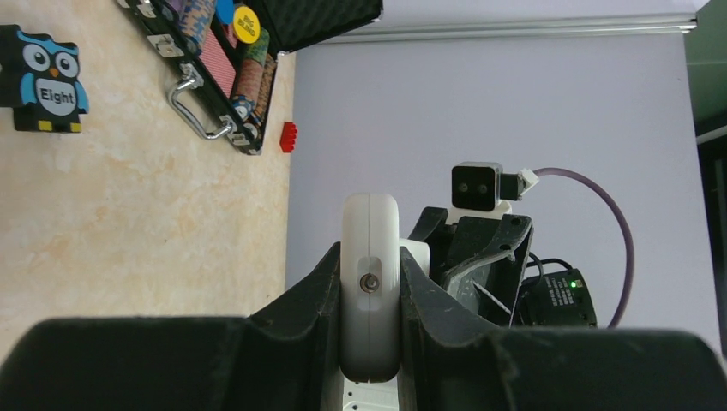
Please determine how far apart the surface at x=141, y=123 and the surface at x=327, y=357 are. (in mm) A rough figure will do. Say it as you would aloud.
three hundred ninety-four millimetres
Is it the case that the surface at x=664, y=104 is closer to the camera than the surface at x=141, y=123? True or false?
false
What distance is the surface at x=172, y=307 from the camera at? (in mm) A rough figure will do. Say it as you would aloud.
four hundred thirty-seven millimetres
Give me the depth of the surface at x=376, y=345. (in mm) A rough figure will do. Say it as you would aloud.
ninety-six millimetres
From the camera's point of view, is the surface at x=327, y=357 more than 180 millimetres away? True or false?
false
As seen in the photo, which lies farther from the camera: the surface at x=571, y=288 or the surface at x=240, y=302?
the surface at x=240, y=302
Please determine how far apart the surface at x=571, y=288 and the surface at x=172, y=307 are. (in mm) A rough figure will do. Say it as you would aloud.
four hundred twenty-eight millimetres
Based on this photo, what's the distance between the surface at x=664, y=104 and the surface at x=376, y=345? (in mm) A rough figure will do. Say it as you would aloud.
one thousand fifty-five millimetres
